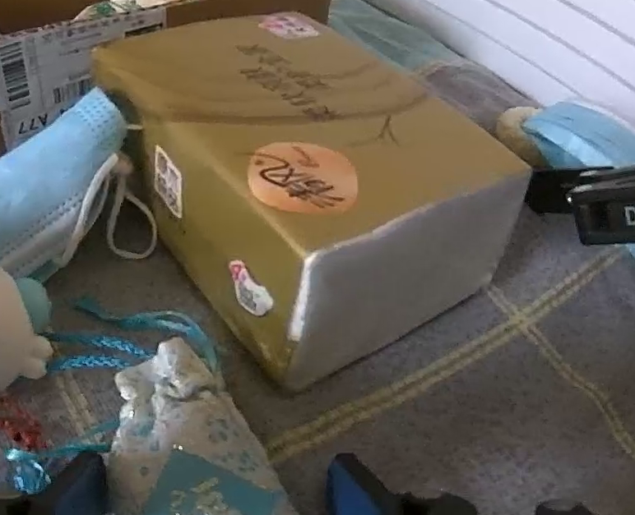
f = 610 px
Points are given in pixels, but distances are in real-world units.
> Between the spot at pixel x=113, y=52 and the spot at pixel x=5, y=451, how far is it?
~141 mm.
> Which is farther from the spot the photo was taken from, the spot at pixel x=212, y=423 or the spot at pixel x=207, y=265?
The spot at pixel x=207, y=265.
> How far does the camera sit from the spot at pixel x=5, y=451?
~151 mm.
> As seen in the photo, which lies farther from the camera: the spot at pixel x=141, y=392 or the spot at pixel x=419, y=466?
The spot at pixel x=419, y=466.
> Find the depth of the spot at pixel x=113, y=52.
~204 mm.
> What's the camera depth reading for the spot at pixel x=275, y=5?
~260 mm.
